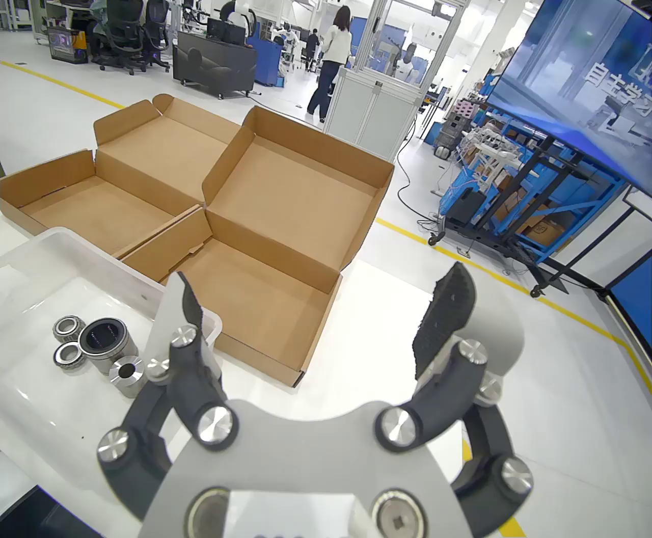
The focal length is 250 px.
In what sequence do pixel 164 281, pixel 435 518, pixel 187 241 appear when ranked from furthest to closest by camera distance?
pixel 187 241, pixel 164 281, pixel 435 518

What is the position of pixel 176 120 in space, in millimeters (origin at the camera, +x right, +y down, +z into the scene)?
(-382, -370, 634)

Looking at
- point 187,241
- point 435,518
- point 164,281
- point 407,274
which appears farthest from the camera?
point 407,274

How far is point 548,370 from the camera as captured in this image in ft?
4.30

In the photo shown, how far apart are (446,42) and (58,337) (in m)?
3.05

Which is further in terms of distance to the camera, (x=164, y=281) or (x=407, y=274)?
(x=407, y=274)

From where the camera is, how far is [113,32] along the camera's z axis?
2342 mm

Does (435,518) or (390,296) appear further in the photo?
(390,296)

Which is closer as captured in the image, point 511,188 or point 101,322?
point 101,322

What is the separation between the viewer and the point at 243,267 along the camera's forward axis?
498mm

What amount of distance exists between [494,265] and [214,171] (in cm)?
226.4

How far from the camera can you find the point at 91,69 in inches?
97.04

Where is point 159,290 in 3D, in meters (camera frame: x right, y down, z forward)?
(-0.215, 0.043, 0.324)

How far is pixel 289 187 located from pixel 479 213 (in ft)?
6.80

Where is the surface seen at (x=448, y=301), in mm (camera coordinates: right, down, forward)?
(48, 16, 89)

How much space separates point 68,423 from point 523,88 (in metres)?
2.37

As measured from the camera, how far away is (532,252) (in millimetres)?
2084

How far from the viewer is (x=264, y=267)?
0.51 m

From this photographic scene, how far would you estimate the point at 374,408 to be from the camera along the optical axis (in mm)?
62

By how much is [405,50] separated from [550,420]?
122.72 inches

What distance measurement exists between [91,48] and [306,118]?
2.60m

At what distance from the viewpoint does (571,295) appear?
2012mm

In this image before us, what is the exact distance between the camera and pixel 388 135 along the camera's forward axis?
2.48 meters
